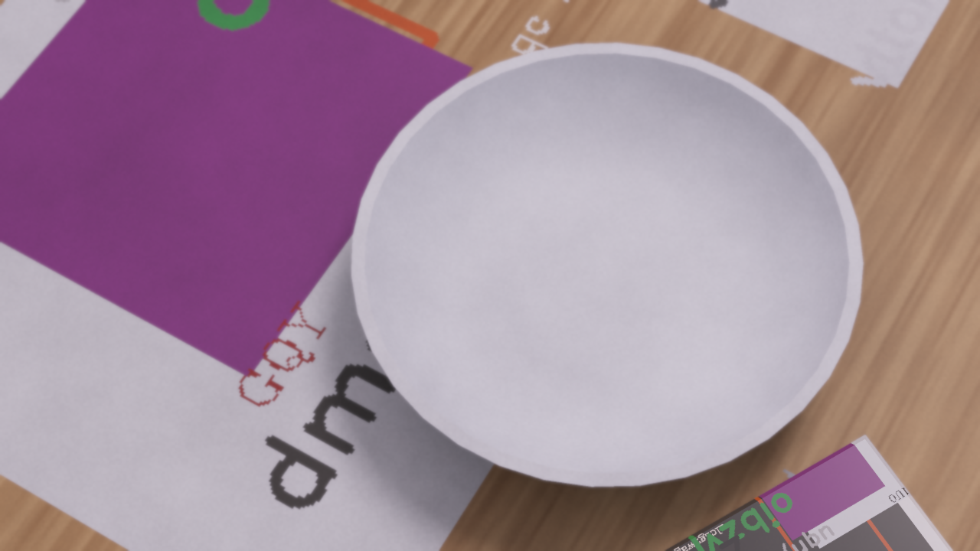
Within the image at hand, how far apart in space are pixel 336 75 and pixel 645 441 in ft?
0.42

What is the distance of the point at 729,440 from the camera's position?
1.255 feet

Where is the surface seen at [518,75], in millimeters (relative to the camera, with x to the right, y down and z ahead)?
(7, -47, 428)

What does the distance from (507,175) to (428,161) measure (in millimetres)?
21

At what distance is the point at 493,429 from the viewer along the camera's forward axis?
0.39m

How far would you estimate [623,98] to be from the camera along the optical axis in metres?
0.43

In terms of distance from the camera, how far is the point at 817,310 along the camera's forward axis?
40.1 cm

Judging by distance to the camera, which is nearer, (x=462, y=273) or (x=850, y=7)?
(x=462, y=273)

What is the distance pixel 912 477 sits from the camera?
1.302 feet

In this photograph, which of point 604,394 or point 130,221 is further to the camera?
point 130,221

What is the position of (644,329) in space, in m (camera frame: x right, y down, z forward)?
(0.035, 0.012, 0.412)

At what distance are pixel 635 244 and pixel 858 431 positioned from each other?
67 millimetres

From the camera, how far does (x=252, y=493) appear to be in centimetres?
40.1

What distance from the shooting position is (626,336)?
41.2cm

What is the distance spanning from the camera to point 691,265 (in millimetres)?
420

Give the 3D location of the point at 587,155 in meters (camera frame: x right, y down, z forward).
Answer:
(0.023, -0.029, 0.434)

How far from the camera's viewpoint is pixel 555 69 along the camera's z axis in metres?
0.43

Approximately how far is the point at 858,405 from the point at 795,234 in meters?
0.04

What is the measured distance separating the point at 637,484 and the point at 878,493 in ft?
0.38

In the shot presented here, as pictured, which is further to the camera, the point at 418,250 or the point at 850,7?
the point at 850,7

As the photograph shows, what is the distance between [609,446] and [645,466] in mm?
14
